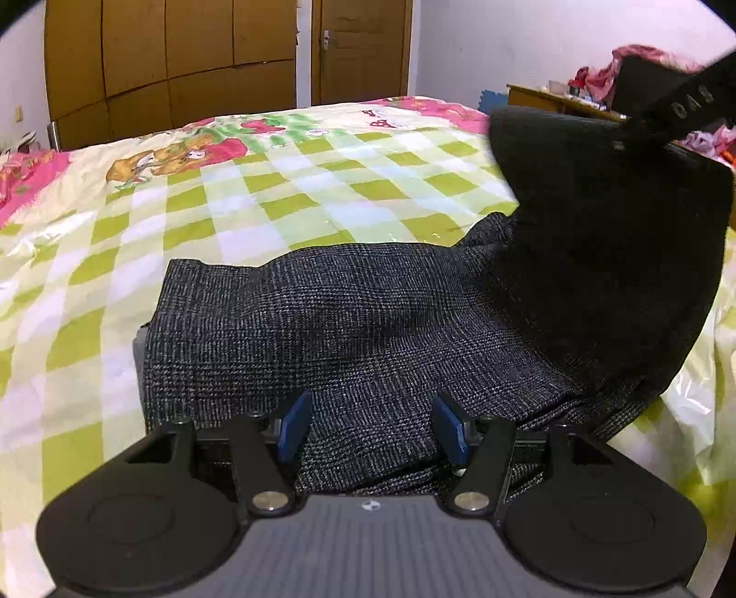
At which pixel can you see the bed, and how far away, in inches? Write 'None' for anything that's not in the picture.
[277, 185], 15.8 inches
